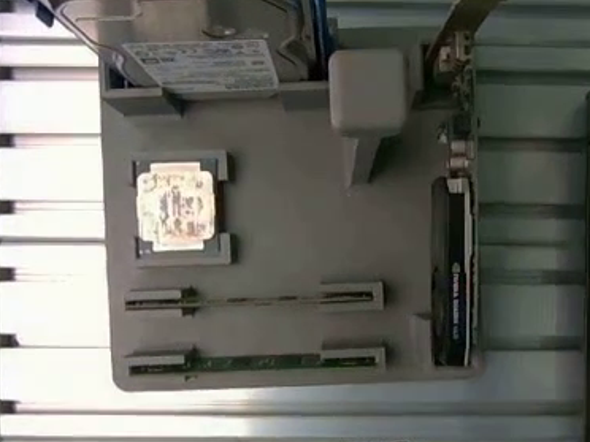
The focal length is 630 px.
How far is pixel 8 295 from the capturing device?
15.17 inches

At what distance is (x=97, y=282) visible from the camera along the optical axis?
0.381m

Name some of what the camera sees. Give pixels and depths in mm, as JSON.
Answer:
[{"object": "silver hard drive", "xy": [187, 27], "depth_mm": 263}, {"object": "grey holder", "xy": [297, 209], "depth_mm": 364}, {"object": "CPU chip", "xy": [178, 205], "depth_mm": 357}, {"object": "upright graphics card", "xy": [452, 265], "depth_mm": 285}]

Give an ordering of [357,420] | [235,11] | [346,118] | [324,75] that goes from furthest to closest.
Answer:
1. [357,420]
2. [324,75]
3. [235,11]
4. [346,118]

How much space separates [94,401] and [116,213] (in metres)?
0.114

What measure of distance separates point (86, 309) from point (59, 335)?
0.074 ft

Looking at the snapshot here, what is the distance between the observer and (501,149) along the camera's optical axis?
0.368m

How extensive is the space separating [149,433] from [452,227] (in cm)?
22.1

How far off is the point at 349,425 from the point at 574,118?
22.7cm

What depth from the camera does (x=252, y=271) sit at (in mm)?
364

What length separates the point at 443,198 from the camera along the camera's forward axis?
0.296m

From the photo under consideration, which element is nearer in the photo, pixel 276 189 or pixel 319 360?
pixel 319 360

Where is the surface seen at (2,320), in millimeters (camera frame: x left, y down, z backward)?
(175, 60, -384)

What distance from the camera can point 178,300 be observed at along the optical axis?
34.8cm

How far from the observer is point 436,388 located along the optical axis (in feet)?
1.179

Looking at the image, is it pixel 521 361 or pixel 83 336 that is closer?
pixel 521 361

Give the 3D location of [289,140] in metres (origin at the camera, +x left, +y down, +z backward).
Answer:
(0.002, -0.046, -0.368)

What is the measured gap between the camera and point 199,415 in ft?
1.215
